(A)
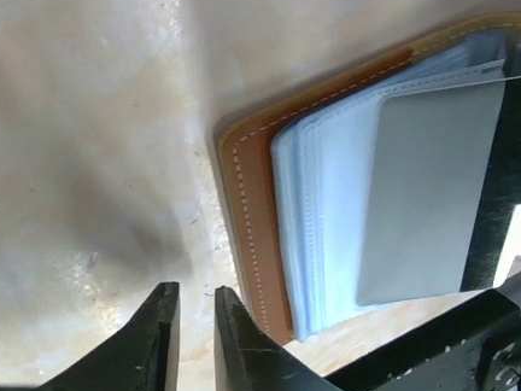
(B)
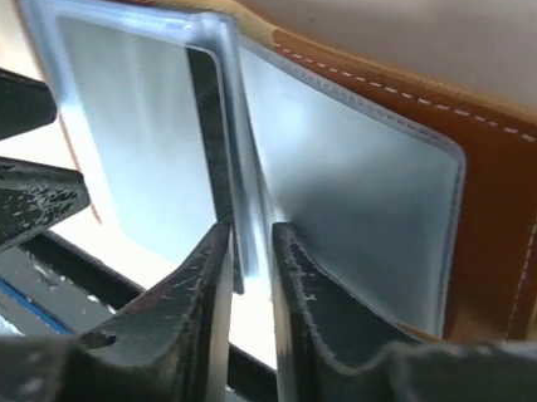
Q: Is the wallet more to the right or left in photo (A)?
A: right
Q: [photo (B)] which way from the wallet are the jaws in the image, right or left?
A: left
